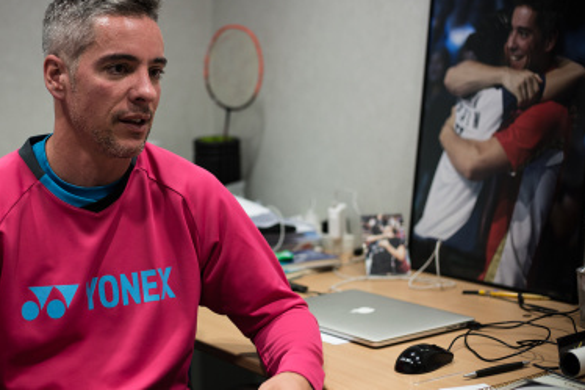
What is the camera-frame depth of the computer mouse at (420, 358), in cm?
146.7
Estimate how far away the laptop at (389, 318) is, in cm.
173.3
